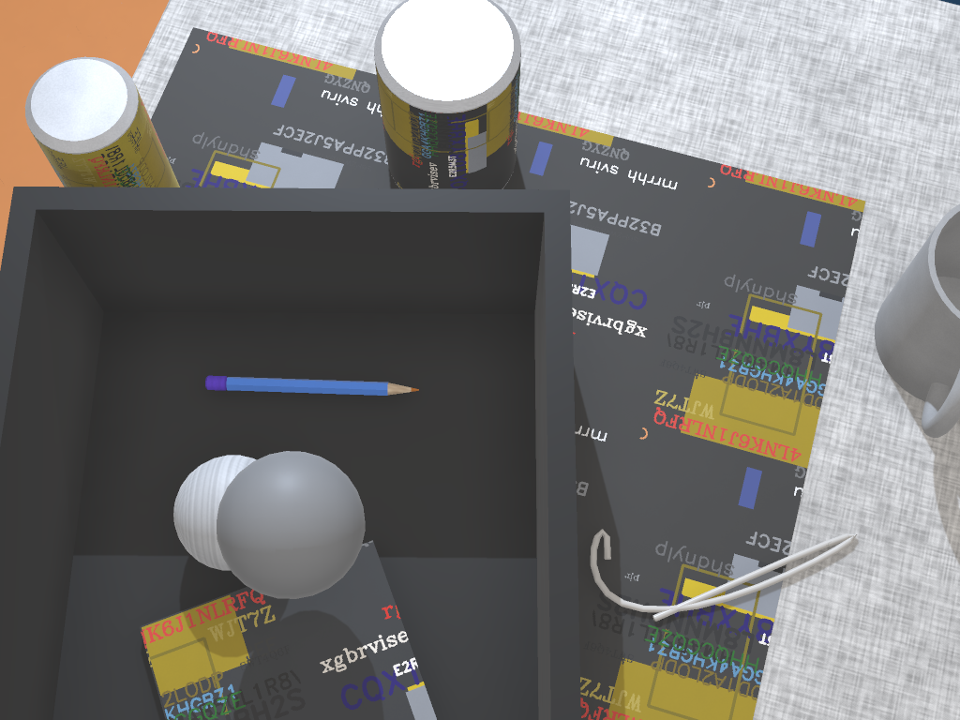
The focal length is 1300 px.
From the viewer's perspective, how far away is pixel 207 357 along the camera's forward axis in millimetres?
702

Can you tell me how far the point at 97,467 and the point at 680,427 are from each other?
30.7 cm

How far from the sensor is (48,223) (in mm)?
616

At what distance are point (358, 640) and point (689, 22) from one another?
417 mm

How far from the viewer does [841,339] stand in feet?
2.326

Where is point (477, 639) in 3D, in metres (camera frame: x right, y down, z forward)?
(-0.001, 0.139, 0.646)

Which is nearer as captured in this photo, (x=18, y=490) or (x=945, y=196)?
(x=18, y=490)

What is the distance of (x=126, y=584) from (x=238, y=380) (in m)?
0.119

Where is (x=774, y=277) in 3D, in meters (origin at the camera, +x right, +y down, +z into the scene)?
(0.164, -0.046, 0.723)

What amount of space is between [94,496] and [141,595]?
0.195ft

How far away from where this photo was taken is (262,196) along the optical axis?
0.606 m

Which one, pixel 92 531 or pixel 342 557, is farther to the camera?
pixel 92 531

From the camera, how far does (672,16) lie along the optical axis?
78.8cm

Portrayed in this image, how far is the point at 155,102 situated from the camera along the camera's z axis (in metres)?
0.765

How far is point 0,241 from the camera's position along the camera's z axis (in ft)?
4.832

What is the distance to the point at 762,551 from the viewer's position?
2.182ft

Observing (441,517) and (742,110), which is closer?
(441,517)
